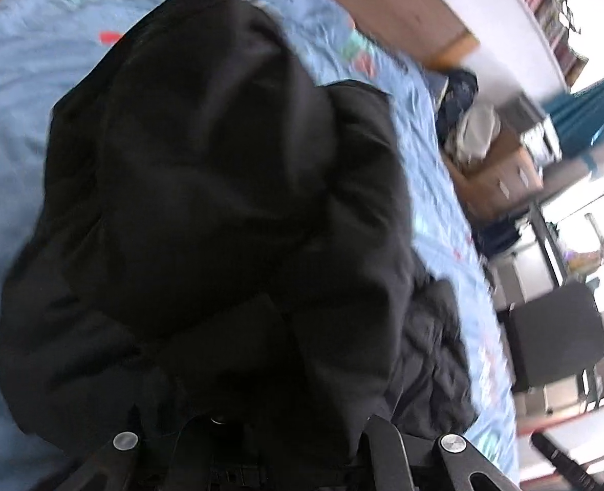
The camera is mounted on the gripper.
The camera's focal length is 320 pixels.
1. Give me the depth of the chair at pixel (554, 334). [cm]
100.0 centimeters
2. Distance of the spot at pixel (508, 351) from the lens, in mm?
1144 millimeters
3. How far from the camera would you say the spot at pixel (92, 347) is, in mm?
160 millimeters
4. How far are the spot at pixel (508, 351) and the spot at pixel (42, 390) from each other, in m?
1.541 meters
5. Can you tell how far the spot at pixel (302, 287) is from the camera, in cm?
6.9 centimeters
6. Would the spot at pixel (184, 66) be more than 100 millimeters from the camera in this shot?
no
